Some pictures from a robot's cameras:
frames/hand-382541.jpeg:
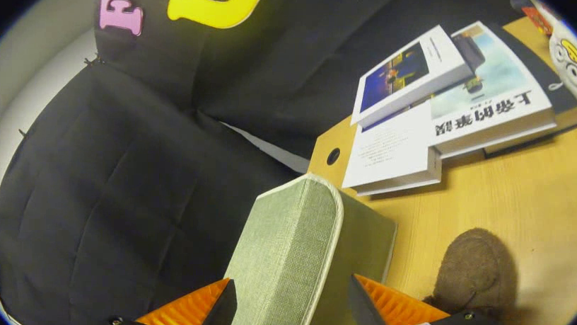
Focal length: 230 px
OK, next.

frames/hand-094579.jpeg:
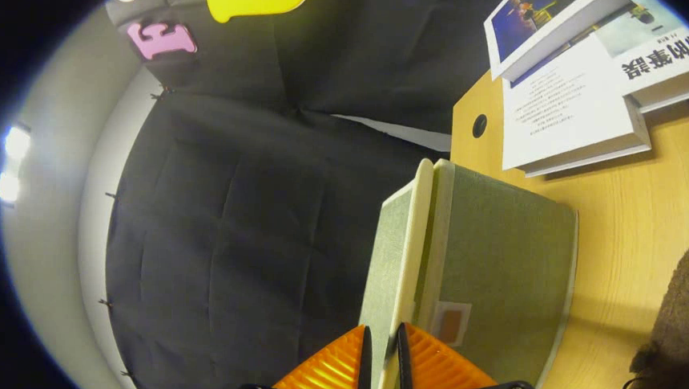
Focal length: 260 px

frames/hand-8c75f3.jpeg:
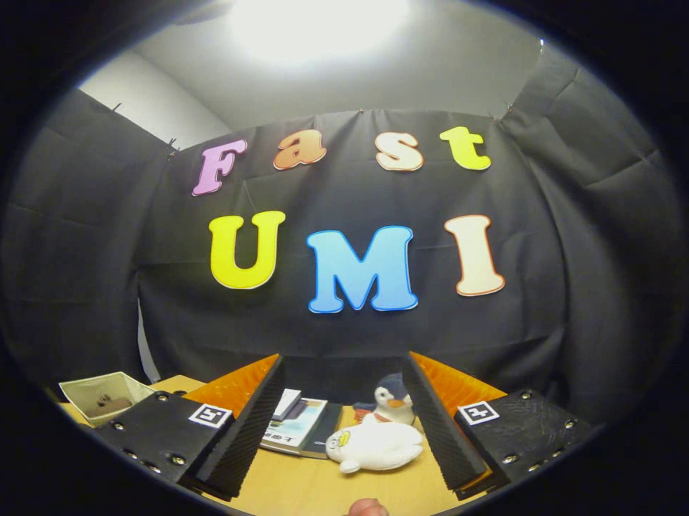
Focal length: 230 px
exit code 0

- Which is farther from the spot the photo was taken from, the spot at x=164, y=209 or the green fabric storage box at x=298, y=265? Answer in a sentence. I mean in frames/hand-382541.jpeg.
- The spot at x=164, y=209 lies farther out.
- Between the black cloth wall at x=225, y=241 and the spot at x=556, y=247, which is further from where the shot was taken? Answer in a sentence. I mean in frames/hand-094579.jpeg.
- The black cloth wall at x=225, y=241, it's more distant.
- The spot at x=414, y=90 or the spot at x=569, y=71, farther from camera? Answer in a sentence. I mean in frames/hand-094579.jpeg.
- The spot at x=414, y=90 is more distant.
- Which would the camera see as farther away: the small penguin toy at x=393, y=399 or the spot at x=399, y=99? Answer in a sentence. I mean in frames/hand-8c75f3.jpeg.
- My answer is the spot at x=399, y=99.
